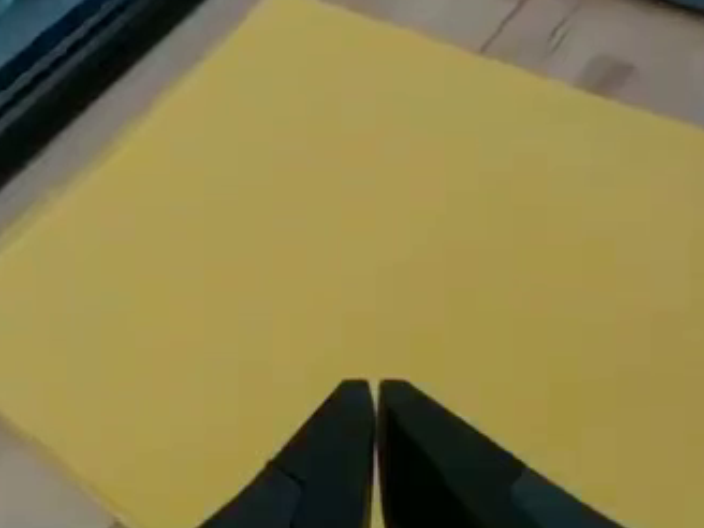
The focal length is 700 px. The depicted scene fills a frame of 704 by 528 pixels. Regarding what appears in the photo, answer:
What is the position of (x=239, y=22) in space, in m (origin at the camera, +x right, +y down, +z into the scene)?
(-0.057, -0.120, 0.347)

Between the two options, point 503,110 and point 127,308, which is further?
point 503,110

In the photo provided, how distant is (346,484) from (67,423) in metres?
0.190

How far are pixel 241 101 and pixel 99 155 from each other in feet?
0.220

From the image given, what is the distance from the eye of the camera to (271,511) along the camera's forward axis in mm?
62

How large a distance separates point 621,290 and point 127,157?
0.206 meters

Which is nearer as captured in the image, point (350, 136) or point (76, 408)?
point (76, 408)

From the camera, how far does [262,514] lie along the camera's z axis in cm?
6.1

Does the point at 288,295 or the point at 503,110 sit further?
the point at 503,110

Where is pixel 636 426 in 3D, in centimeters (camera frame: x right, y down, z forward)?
(8.7, 5.0, 21.5)

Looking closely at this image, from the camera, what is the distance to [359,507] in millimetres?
63

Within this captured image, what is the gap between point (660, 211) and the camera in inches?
10.28

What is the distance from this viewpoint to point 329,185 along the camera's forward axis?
0.920ft

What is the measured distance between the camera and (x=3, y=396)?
23.6cm

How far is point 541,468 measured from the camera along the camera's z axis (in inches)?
8.24

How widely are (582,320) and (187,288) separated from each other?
5.53 inches

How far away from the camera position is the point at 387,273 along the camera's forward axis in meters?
0.254

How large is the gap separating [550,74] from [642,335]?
0.130 meters

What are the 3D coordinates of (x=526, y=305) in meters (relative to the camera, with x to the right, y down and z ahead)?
(0.060, 0.015, 0.242)

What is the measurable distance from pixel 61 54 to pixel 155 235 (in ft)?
0.366

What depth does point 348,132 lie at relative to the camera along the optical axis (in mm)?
297

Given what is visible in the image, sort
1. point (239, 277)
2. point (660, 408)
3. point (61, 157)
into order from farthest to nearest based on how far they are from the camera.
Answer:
point (61, 157) > point (239, 277) > point (660, 408)

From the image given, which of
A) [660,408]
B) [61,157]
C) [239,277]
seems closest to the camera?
[660,408]
